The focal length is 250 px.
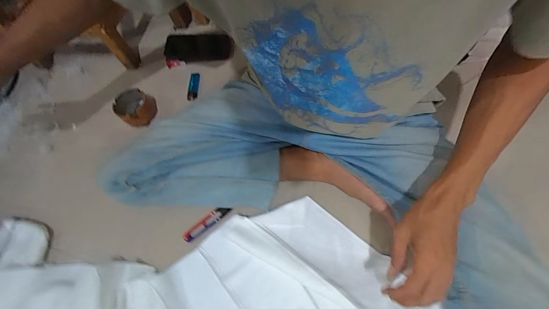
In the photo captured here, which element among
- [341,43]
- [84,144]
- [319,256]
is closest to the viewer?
[341,43]

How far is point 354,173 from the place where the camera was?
0.440m

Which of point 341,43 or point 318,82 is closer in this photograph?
point 341,43

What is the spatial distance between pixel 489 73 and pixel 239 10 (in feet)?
1.096

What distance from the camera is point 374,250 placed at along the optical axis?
17.42 inches

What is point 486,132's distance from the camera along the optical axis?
0.302 metres

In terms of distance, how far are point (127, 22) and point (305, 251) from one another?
2.939 feet

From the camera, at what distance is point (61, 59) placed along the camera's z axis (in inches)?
31.08

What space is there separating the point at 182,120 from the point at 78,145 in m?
0.463

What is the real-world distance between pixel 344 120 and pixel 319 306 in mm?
308

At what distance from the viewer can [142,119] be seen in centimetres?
61.5

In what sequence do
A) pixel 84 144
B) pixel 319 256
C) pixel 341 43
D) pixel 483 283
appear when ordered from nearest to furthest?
pixel 341 43, pixel 483 283, pixel 319 256, pixel 84 144

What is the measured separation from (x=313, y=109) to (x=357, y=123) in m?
0.070

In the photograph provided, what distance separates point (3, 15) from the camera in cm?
69.8

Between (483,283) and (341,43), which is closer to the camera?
(341,43)

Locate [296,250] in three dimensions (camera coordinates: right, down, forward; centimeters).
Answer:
(4.0, 17.2, 45.3)

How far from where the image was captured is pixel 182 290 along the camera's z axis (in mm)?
458

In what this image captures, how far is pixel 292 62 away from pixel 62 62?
0.828 metres

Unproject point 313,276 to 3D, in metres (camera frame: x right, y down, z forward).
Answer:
(0.067, 0.207, 0.430)

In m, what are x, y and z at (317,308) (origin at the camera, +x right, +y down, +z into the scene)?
(0.072, 0.255, 0.421)

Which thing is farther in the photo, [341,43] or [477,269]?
[477,269]

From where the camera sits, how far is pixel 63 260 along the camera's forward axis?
537 mm

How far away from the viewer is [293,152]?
0.484 m
